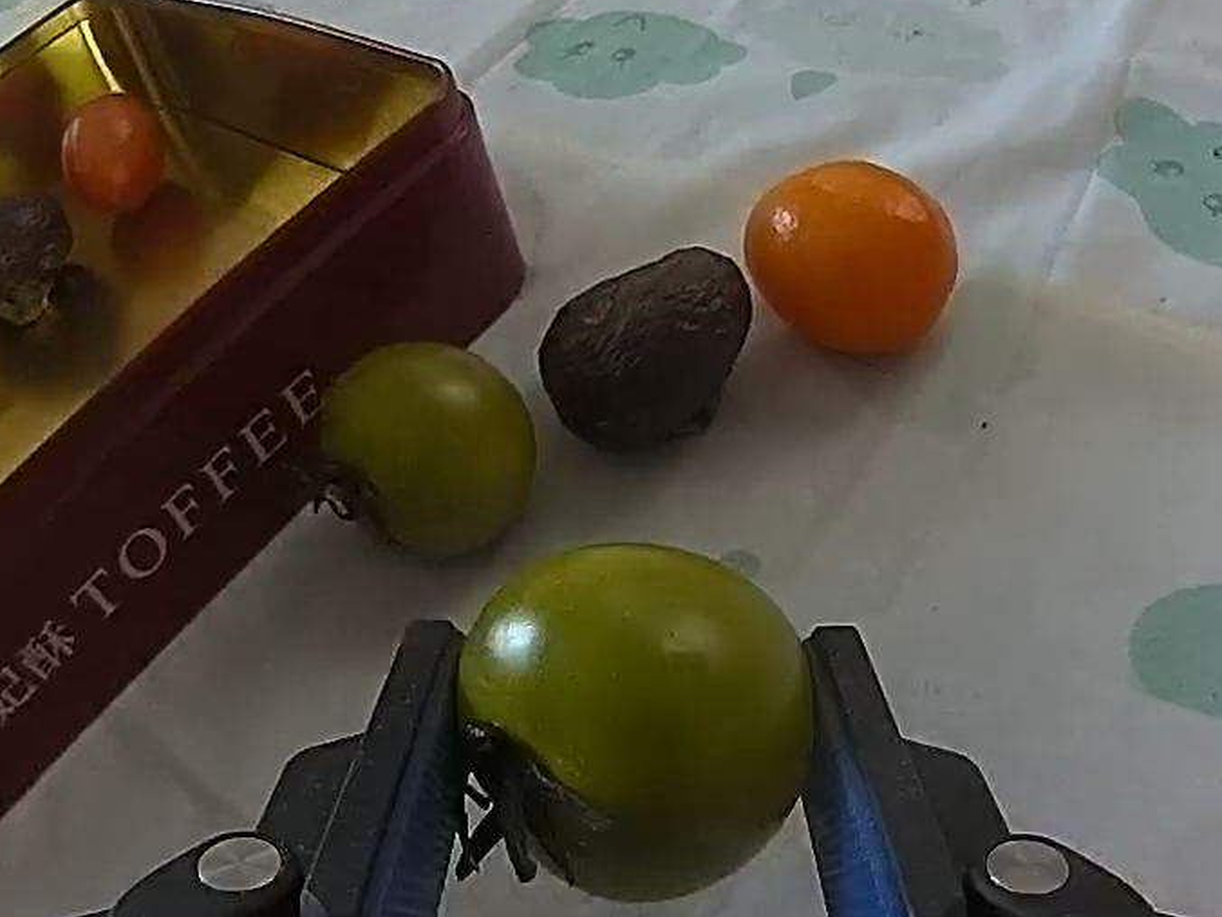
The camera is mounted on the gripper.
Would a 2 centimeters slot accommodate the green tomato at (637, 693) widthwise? No
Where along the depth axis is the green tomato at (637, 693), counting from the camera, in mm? 98
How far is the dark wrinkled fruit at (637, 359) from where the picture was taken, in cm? 18.5
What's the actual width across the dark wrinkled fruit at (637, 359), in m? 0.037
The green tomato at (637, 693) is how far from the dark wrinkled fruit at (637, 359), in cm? 9.2
